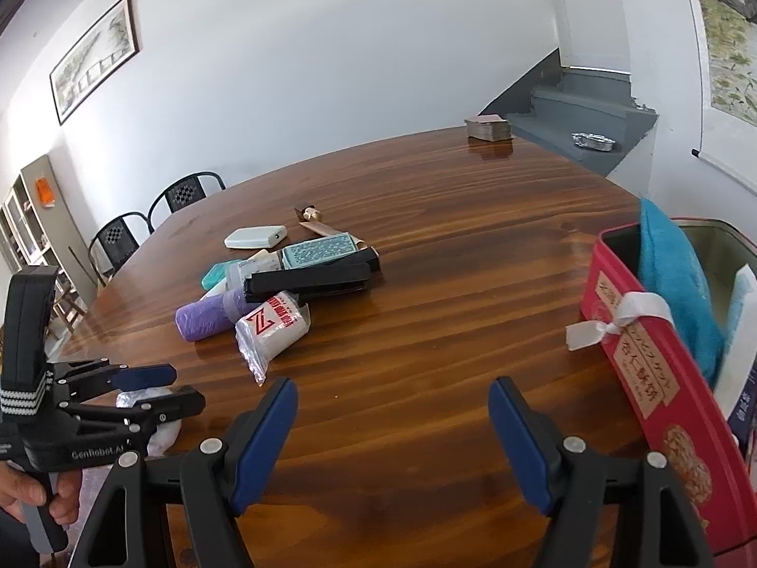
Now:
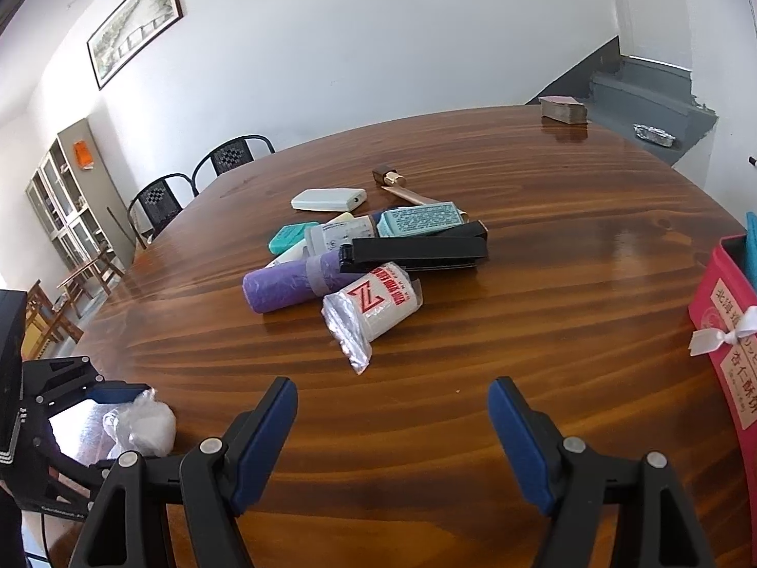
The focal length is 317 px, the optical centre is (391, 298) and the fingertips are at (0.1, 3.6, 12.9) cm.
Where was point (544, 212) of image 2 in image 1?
[437, 232]
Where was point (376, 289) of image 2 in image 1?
[268, 314]
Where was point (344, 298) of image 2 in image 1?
[245, 324]
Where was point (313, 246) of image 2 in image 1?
[231, 282]
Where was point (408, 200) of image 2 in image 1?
[318, 233]
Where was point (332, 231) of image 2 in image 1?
[246, 267]
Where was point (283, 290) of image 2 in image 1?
[206, 321]
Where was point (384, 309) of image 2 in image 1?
[276, 331]
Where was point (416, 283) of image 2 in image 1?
[305, 307]
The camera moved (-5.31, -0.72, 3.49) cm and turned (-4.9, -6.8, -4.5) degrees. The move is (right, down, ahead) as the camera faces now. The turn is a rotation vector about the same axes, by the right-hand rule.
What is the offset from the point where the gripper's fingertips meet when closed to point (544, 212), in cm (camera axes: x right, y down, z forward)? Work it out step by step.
Same point in image 1: (437, 232)
Lens distortion: too large to triangulate
Depth: about 27.6 cm
Right of the camera: about 14.9 cm
Down from the camera: about -8.4 cm
Offset = (right, down, depth) - fingertips = (14.9, -8.4, 27.6) - (0.1, 3.6, 12.9) = (14.8, -12.0, 14.7) cm
If I closed now, would that point be between the fingertips? no
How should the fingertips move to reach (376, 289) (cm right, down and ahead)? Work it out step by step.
Same point in image 1: (268, 314)
Lens distortion: too large to triangulate
Depth: about 18.8 cm
Right of the camera = (x - centre x) * depth / focal length = (376 - 391) * 18.8 / 317 = -0.9 cm
Down from the camera = (y - centre y) * depth / focal length = (289 - 298) * 18.8 / 317 = -0.5 cm
Offset = (right, down, depth) - fingertips = (-0.9, -0.5, 18.8) - (0.1, 3.6, 12.9) = (-1.0, -4.1, 5.9) cm
If I closed now, would that point be between the fingertips? no
